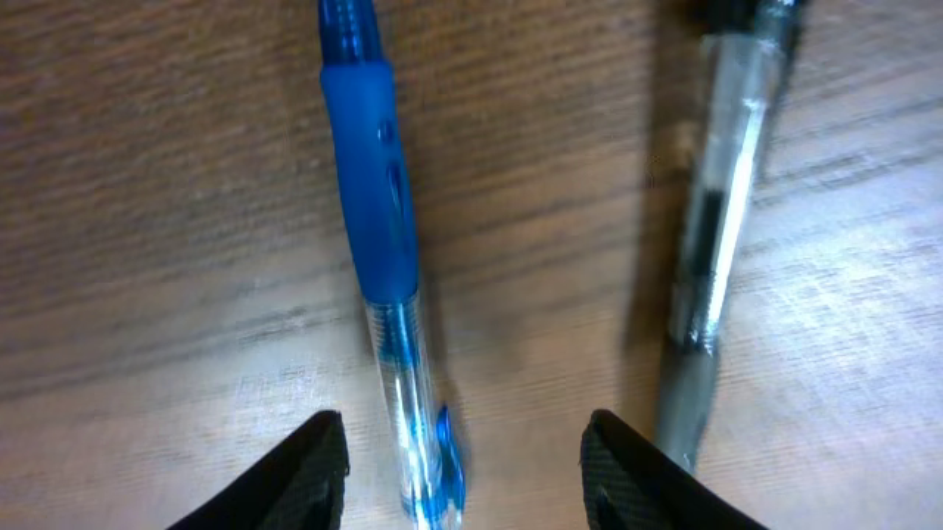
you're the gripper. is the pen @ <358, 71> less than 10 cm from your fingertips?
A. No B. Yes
B.

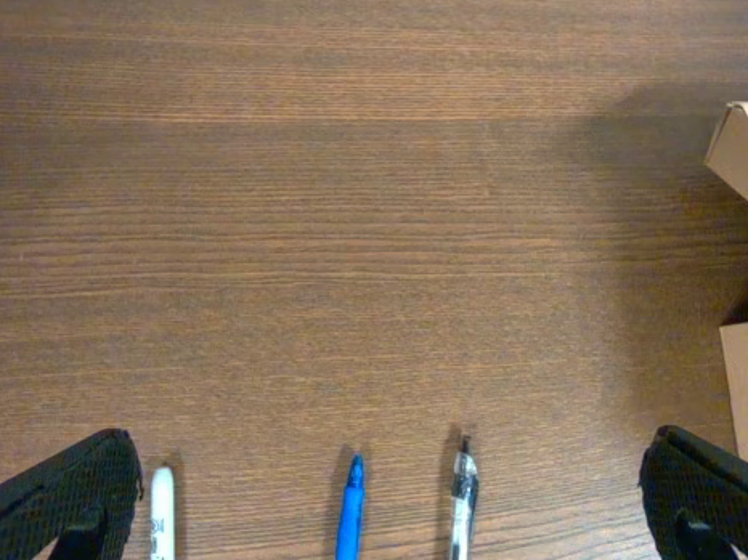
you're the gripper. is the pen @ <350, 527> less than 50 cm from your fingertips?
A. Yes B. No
A.

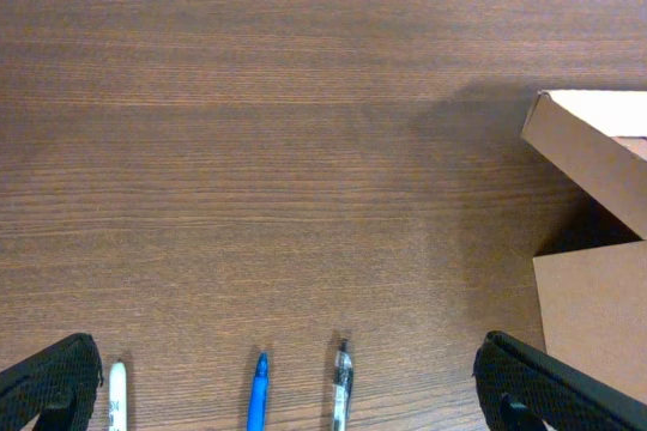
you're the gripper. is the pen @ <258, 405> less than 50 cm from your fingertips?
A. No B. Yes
B.

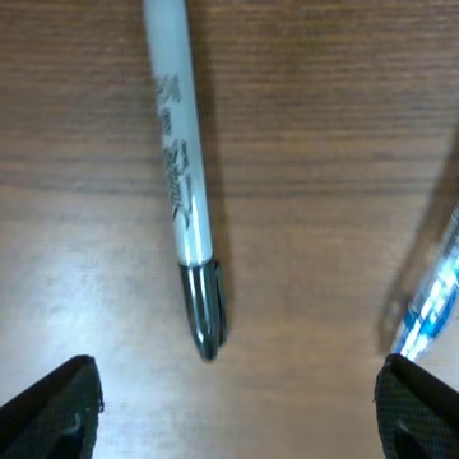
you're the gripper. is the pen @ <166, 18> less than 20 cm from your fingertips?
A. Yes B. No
A.

